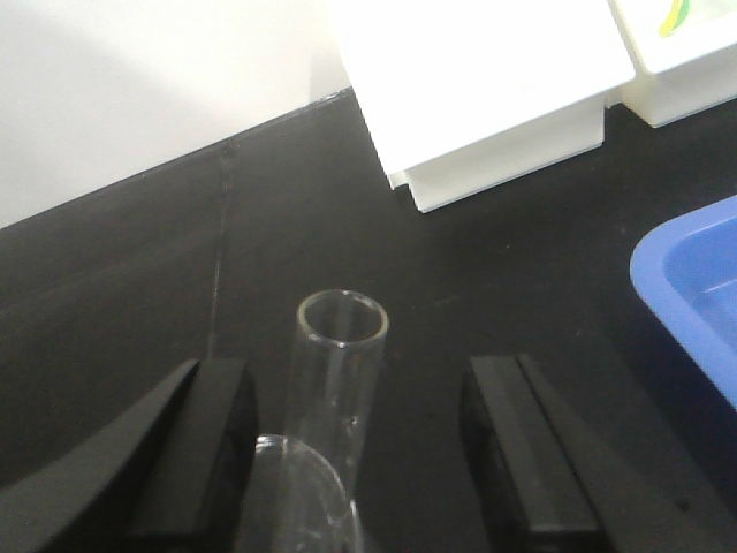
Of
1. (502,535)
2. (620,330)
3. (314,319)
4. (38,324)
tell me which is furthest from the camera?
(38,324)

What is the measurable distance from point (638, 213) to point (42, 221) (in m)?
0.59

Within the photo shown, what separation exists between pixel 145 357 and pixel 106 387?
0.098 feet

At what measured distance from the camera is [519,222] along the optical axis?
1.153 ft

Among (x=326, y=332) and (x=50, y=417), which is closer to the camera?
(x=326, y=332)

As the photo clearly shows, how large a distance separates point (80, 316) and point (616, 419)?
394mm

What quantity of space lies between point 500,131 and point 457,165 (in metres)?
0.04

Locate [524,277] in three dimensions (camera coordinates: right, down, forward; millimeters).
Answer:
(98, 9, 317)

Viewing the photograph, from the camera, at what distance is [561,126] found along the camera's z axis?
359mm

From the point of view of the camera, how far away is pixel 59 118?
59.4 centimetres

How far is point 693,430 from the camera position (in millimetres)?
227

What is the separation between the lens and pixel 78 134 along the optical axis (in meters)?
0.61

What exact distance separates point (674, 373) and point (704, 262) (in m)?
0.06

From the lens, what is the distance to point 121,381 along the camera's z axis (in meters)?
0.38

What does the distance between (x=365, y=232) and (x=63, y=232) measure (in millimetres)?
359

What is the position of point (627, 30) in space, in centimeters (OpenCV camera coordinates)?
(16.2, -13.4, 33.0)

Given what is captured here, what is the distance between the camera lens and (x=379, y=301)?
346mm

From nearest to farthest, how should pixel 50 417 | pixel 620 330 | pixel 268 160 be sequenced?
pixel 620 330, pixel 50 417, pixel 268 160

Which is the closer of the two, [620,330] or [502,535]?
[502,535]

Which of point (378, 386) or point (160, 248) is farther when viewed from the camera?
point (160, 248)

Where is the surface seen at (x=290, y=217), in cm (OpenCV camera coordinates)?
(-4.6, -3.5, 45.6)

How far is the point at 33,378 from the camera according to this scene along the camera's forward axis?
42.0 centimetres

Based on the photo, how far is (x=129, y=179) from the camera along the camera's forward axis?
0.64 m
